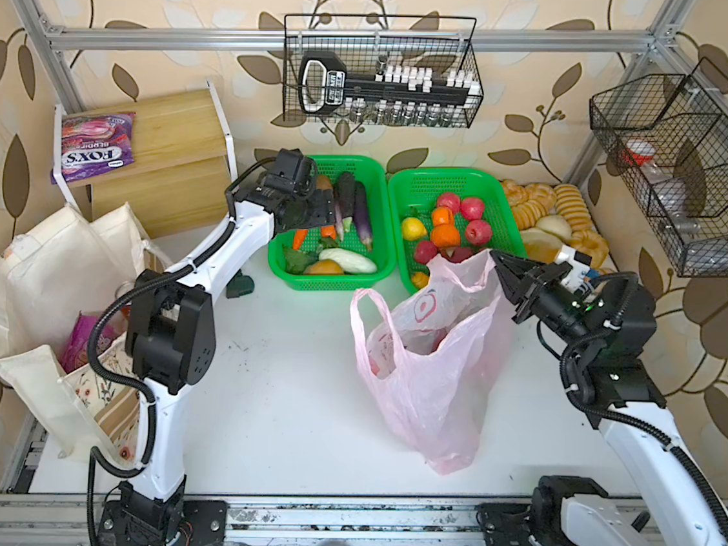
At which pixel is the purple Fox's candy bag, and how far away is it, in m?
(94, 143), 0.814 m
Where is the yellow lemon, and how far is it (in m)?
(412, 229), 1.080 m
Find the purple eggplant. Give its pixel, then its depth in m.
(362, 217), 1.126 m
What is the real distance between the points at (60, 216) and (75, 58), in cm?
39.0
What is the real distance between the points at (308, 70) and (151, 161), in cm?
31.3
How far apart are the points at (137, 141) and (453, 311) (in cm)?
64.1
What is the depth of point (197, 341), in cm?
54.6
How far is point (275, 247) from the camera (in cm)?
99.8
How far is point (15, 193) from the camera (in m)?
0.839
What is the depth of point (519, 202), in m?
1.148
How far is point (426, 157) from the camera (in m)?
1.183
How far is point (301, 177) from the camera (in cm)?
76.8
